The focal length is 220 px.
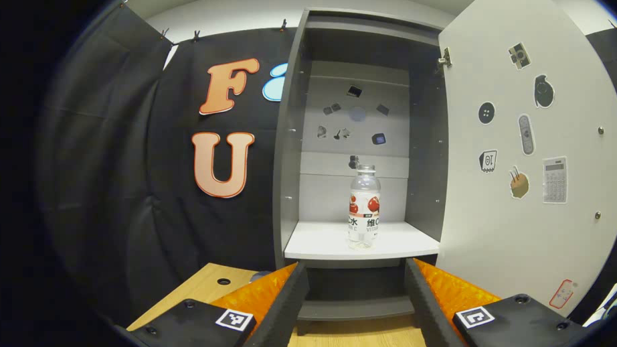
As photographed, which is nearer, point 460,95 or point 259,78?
point 460,95

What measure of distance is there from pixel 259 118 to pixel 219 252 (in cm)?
70.2

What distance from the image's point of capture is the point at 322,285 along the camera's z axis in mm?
556

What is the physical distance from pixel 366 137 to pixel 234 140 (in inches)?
21.53

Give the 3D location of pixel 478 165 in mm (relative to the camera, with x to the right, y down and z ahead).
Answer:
(282, -13, 277)

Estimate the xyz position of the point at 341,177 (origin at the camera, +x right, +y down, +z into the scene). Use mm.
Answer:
(104, 16, 669)

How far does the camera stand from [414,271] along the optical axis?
11.6 centimetres

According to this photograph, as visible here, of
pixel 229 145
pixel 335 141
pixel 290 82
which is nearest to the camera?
pixel 290 82

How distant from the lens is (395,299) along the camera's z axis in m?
0.44

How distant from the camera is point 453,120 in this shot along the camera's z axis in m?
0.36

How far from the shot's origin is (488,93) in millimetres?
239

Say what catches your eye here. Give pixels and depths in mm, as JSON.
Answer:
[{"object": "bottle", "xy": [364, 207], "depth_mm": 406}, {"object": "cabinet door", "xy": [529, 151], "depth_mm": 162}]

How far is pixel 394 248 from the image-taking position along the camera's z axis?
0.40m

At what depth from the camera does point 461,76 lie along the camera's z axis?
1.025 feet

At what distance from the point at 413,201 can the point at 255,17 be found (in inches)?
53.19

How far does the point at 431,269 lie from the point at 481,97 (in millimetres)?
346

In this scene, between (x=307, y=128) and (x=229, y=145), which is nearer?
(x=307, y=128)

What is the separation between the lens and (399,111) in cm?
65.8
